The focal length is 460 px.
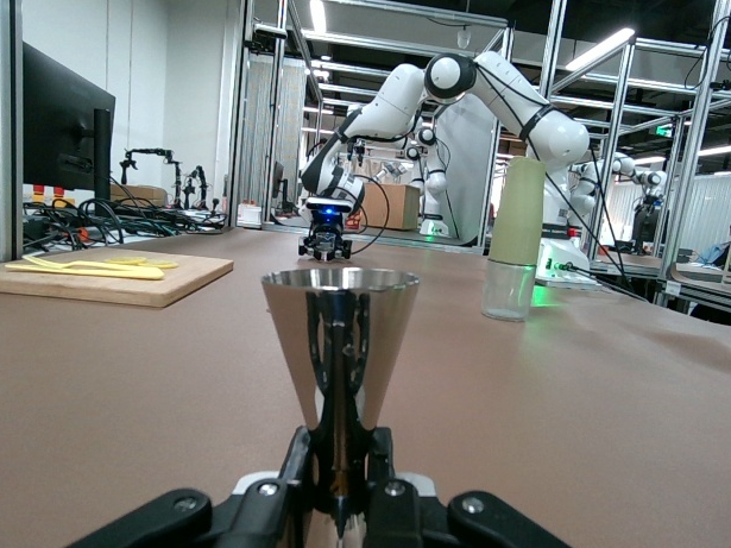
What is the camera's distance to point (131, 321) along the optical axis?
46.2cm

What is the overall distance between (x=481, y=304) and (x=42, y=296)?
0.575m

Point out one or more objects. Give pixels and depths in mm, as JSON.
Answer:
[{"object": "conical steel jigger", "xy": [340, 348], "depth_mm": 117}]

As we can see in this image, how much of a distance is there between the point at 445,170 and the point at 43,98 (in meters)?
2.462

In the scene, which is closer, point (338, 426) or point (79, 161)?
point (338, 426)

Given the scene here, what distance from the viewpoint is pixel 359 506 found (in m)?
0.131

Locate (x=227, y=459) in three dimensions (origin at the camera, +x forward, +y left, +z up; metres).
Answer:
(0.242, 0.073, -0.098)

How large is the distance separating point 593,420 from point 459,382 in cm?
10.7

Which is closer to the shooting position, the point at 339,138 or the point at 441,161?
the point at 339,138

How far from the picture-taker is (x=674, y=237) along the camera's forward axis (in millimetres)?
1804

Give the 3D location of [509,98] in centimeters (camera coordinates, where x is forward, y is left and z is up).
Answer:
(109.9, -34.5, 42.1)

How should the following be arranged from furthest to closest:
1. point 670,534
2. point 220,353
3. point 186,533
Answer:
point 220,353
point 670,534
point 186,533

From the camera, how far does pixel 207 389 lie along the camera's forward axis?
0.325 m

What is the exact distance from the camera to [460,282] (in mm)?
1025

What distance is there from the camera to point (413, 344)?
495 mm

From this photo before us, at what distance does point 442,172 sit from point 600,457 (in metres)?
2.970

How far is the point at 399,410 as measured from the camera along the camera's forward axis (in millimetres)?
325

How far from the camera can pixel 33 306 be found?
1.562 ft
